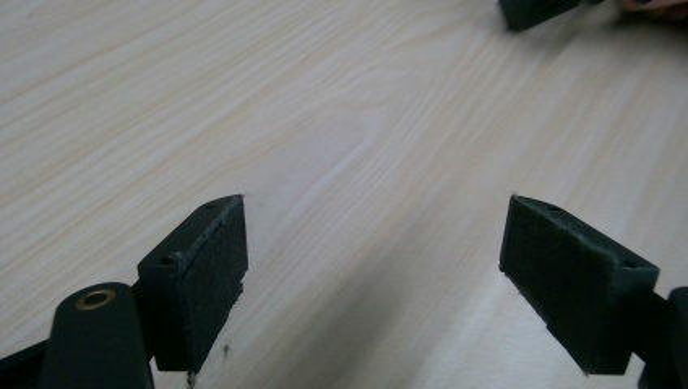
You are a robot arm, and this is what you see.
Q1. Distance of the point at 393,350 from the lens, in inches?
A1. about 5.3 in

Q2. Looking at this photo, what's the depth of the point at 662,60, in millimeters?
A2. about 224 mm

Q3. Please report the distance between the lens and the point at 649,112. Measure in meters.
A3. about 0.203 m

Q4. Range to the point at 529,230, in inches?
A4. about 3.4 in

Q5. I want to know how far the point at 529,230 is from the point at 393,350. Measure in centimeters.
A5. about 7.6 cm

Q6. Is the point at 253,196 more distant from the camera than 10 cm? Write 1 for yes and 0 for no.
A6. 1

